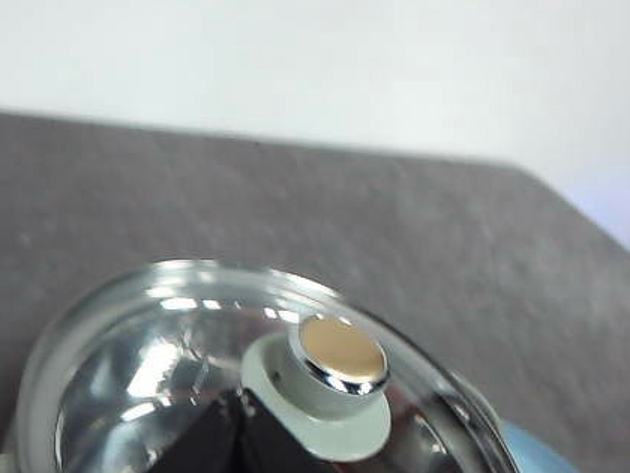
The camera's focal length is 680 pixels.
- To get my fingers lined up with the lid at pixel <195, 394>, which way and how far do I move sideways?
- left 2.2 centimetres
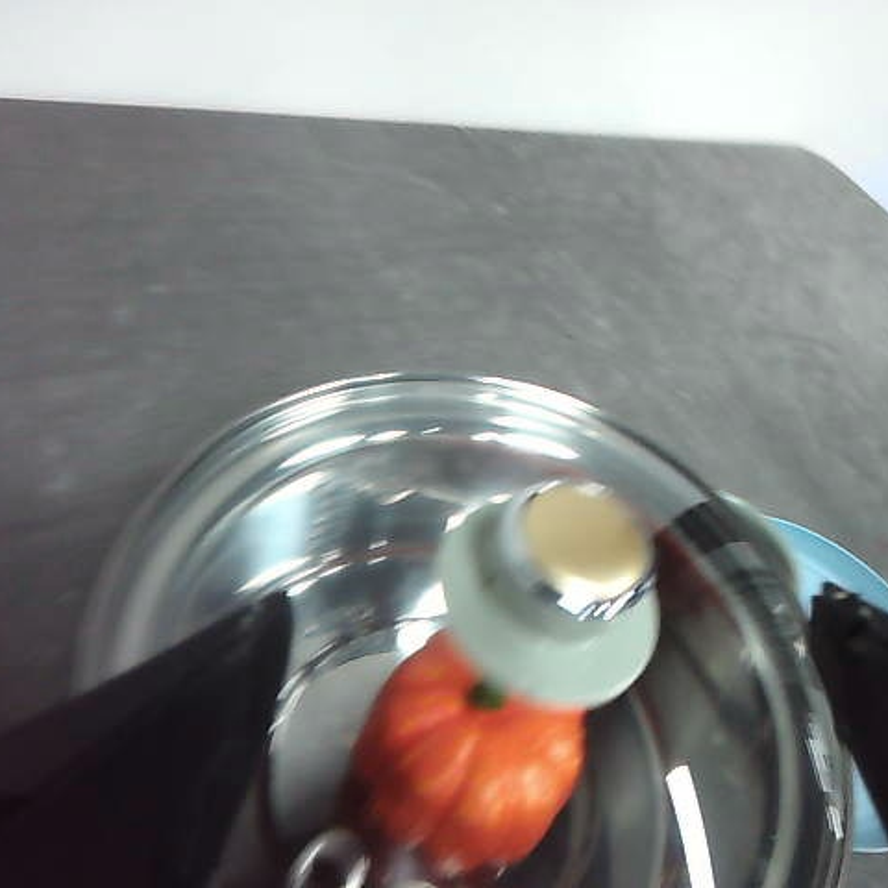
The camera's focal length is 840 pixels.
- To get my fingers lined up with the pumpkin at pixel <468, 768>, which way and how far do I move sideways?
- left 2.8 centimetres
